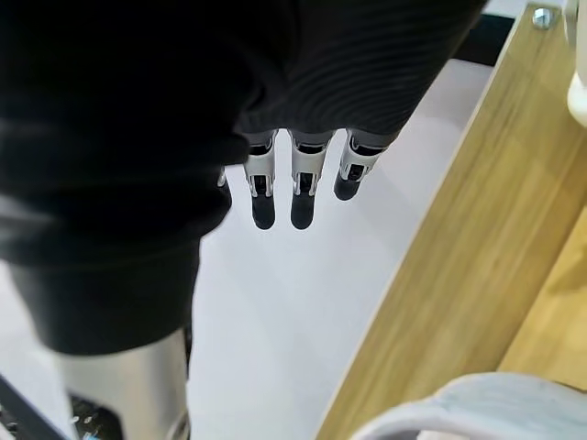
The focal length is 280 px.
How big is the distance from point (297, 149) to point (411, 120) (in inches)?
5.57

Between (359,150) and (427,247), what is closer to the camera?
(359,150)

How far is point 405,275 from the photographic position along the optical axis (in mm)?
178

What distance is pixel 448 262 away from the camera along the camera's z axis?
6.64 inches

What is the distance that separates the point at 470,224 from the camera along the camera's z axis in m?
0.165

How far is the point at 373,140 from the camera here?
10.1 centimetres

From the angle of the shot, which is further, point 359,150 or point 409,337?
point 409,337

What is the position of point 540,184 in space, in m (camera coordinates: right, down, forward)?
(0.141, -0.025, 0.151)

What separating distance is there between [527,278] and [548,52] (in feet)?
0.419

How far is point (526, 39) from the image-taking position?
6.17 inches

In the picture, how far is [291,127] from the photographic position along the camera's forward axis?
7.7 centimetres

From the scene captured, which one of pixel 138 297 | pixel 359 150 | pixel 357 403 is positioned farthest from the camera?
pixel 357 403

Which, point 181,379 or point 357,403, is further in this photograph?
point 357,403

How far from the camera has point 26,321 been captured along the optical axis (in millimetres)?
387

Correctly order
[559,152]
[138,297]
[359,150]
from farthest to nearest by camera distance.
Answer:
[559,152] → [359,150] → [138,297]

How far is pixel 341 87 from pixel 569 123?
16.4 centimetres

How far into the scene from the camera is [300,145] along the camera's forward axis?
12.3cm

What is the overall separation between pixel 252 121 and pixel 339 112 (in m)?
0.022

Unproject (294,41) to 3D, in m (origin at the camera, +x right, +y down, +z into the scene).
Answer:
(0.002, -0.031, 0.045)

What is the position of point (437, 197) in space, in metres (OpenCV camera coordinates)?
(0.096, -0.021, 0.175)

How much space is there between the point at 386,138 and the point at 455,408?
0.084m

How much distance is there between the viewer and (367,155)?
0.125 m
